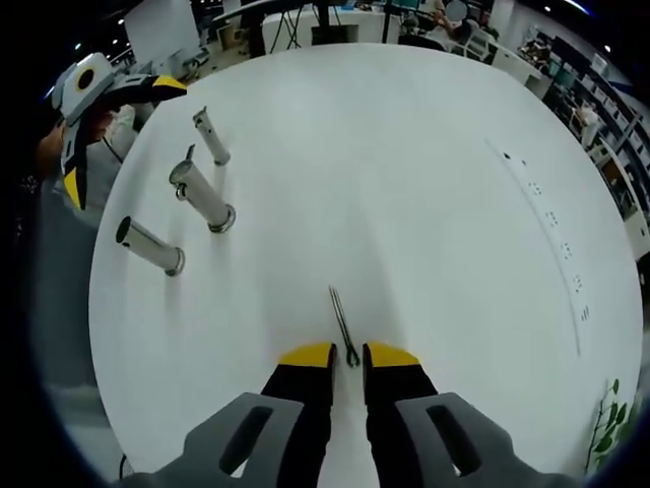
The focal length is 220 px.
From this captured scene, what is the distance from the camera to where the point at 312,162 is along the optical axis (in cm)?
17.9

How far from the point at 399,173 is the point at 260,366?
18.4 cm

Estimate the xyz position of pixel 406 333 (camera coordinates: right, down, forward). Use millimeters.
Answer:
(43, 54, 125)

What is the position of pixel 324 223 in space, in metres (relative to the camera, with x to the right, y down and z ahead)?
(-0.010, -0.018, 0.155)

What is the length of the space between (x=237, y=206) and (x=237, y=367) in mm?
125

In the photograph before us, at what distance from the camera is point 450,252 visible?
145 mm

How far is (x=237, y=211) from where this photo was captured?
0.161m

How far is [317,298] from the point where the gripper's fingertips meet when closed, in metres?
0.036

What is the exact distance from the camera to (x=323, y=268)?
0.467ft

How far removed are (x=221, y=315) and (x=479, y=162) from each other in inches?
11.00

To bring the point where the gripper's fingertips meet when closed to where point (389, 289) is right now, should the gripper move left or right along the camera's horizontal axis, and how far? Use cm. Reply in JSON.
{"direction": "right", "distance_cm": 2.9}

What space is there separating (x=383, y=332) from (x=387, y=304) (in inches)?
0.73

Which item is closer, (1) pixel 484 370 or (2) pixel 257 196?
(1) pixel 484 370

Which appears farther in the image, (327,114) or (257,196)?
(327,114)

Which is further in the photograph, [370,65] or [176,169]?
[370,65]

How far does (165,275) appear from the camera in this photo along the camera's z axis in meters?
0.141

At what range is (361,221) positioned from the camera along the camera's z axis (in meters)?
0.156

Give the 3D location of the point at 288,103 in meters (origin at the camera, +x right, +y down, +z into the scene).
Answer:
(-0.064, -0.186, 0.225)

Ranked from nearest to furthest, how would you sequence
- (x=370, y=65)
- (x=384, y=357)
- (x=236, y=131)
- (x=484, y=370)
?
(x=384, y=357)
(x=484, y=370)
(x=236, y=131)
(x=370, y=65)

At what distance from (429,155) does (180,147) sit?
0.996ft

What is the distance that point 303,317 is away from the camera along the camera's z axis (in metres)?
0.130

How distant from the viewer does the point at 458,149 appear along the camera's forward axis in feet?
0.621

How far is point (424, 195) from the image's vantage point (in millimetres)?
164

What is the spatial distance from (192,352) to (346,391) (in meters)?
0.114

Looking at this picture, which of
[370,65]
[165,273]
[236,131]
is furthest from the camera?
[370,65]

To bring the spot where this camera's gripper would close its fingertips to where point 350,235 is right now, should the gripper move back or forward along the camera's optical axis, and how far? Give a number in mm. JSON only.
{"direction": "forward", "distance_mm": 26}

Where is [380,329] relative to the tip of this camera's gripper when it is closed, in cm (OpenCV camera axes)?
(2.2, -1.1, 0.1)
